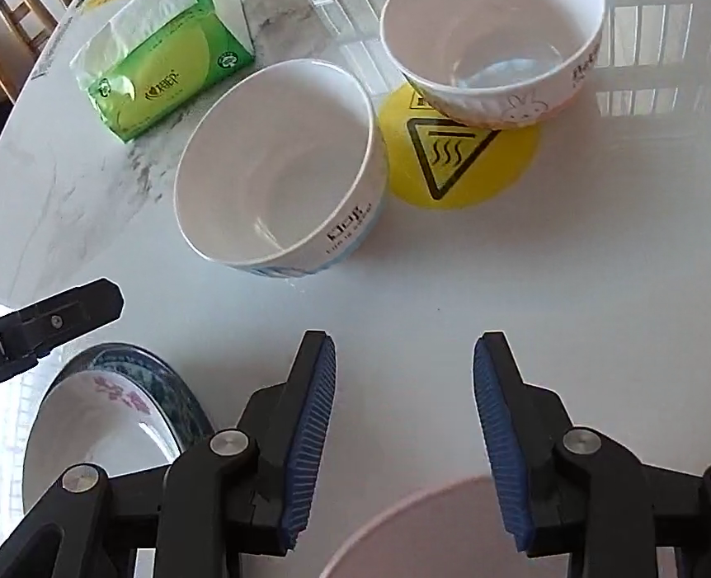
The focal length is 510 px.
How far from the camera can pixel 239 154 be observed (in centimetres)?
27.7

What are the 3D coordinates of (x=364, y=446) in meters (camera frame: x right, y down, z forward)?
(0.004, 0.077, 0.239)

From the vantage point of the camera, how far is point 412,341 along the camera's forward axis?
0.245m

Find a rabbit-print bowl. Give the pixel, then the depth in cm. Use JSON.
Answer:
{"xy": [496, 28], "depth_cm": 26.0}

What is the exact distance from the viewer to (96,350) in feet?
0.938

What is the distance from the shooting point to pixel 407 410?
0.237 meters

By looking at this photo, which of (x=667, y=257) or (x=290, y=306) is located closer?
(x=667, y=257)

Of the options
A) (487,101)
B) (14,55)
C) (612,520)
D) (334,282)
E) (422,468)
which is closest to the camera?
(612,520)

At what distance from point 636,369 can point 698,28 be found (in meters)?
0.208

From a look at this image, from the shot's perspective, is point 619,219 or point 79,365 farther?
point 79,365

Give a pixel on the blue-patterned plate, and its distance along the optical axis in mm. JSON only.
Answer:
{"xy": [175, 389], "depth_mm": 256}

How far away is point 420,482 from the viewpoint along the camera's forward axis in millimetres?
225

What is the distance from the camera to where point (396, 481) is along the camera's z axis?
0.229 metres

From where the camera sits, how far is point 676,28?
0.750ft

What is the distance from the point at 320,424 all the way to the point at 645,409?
0.162 m

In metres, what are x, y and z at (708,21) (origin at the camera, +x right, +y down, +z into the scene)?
(0.213, -0.156, 0.220)

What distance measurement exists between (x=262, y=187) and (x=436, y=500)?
8.48 inches

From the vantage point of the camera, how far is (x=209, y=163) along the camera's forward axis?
0.874ft

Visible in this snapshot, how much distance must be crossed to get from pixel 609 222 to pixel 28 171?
0.546 metres

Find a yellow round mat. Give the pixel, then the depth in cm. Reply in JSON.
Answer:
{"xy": [463, 168], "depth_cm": 26.0}
